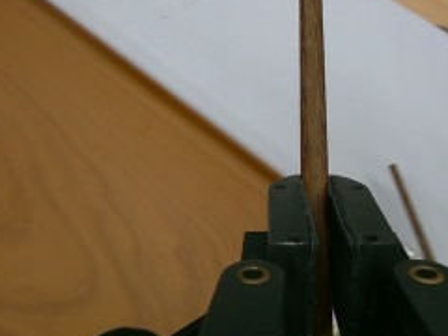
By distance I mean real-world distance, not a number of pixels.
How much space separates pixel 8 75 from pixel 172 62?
0.12 m

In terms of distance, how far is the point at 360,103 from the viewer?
30.5 centimetres

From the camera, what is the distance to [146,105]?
30.1 centimetres

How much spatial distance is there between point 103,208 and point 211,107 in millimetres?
104

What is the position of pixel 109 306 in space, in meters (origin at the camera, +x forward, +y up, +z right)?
(0.232, -0.077, -0.063)

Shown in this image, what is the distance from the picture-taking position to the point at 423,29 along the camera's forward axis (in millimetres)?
346

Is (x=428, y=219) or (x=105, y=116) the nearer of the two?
(x=428, y=219)

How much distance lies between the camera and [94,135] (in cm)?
28.9

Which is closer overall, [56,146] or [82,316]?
[82,316]

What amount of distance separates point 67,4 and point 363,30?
0.25 m

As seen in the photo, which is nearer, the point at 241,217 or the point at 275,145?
the point at 241,217

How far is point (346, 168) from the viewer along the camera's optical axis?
27.7 centimetres

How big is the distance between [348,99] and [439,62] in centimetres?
9.7

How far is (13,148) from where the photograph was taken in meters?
0.28

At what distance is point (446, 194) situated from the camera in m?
0.27

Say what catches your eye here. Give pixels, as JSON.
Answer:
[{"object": "chopstick", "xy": [312, 73]}]

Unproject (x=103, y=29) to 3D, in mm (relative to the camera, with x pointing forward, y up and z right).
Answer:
(341, 110, -93)

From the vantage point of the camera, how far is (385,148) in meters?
0.28
